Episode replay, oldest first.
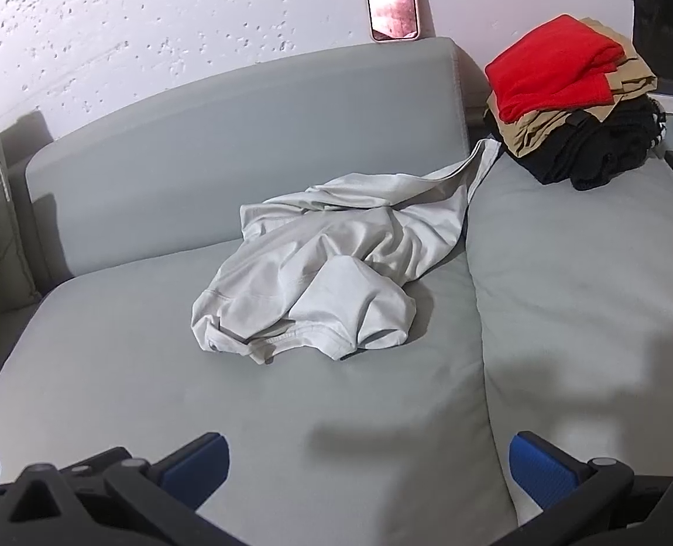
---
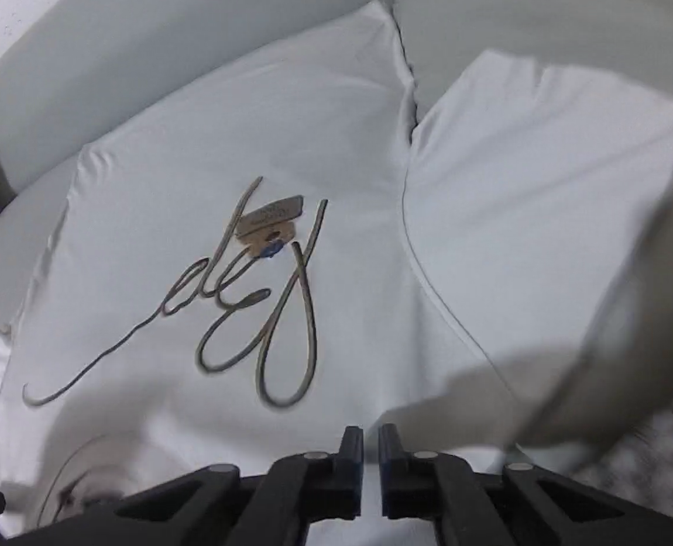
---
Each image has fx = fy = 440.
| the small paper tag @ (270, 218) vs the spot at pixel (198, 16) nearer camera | The small paper tag @ (270, 218). |
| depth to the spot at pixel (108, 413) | 21.5 cm. |
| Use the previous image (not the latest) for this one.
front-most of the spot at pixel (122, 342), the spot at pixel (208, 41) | The spot at pixel (122, 342). |
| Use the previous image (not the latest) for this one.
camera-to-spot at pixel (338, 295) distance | 43.8 cm. |
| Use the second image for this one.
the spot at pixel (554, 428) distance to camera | 13.1 cm. |
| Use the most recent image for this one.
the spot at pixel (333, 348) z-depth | 18.9 cm. |
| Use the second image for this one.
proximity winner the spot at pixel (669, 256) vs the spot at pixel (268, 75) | The spot at pixel (669, 256). |
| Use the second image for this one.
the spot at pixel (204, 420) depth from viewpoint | 18.9 cm. |
